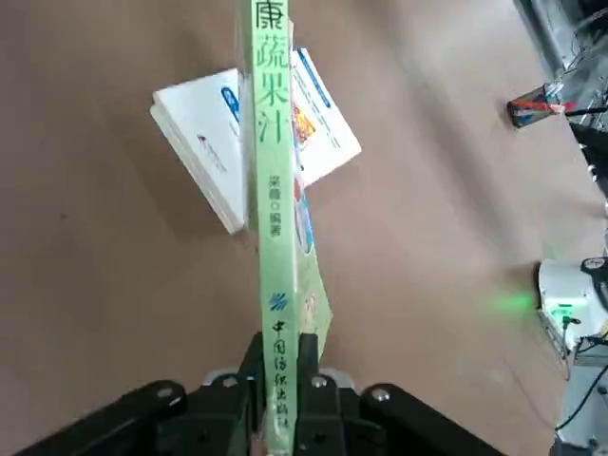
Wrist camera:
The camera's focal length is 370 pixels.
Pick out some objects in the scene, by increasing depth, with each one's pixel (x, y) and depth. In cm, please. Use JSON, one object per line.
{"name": "white box", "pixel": [199, 118], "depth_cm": 41.7}
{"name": "pen holder", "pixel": [533, 106], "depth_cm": 96.2}

